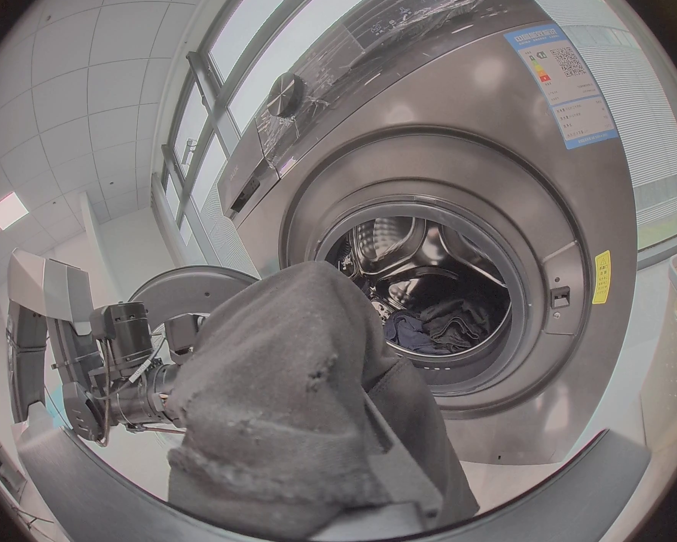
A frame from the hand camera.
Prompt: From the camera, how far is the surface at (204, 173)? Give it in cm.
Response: Close to 173 cm.

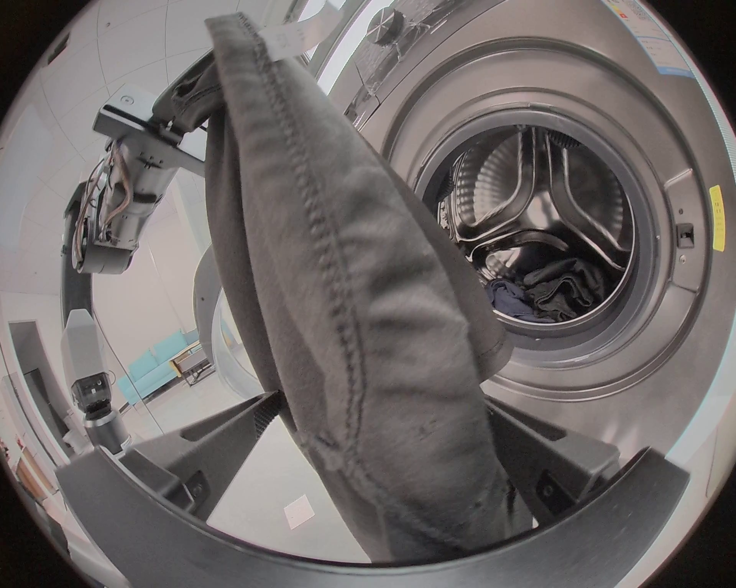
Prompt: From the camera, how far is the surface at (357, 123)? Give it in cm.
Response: Close to 25 cm.

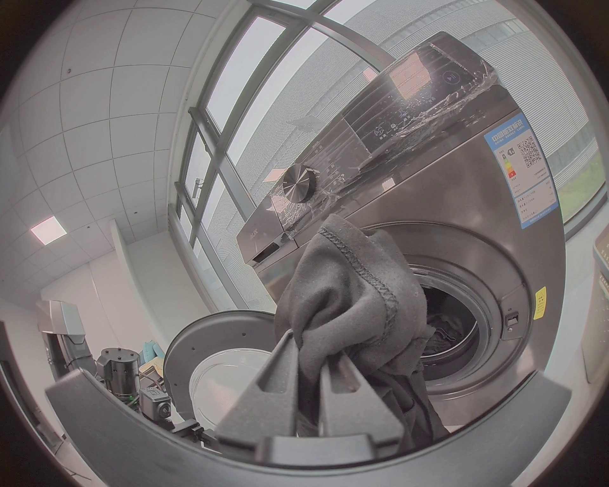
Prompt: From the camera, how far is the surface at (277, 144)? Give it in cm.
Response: Close to 115 cm.

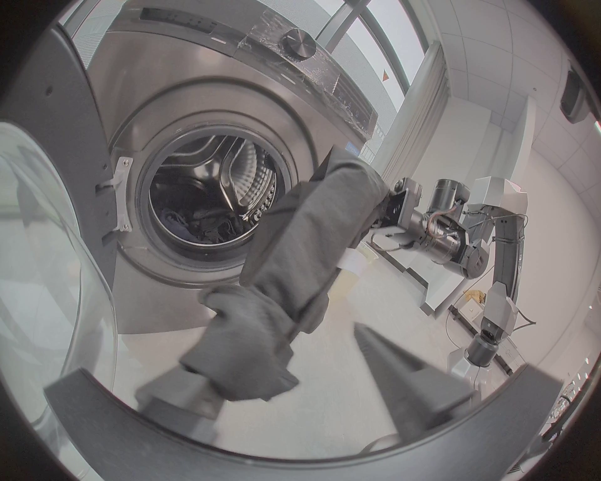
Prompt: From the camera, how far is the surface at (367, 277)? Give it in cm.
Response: Close to 148 cm.

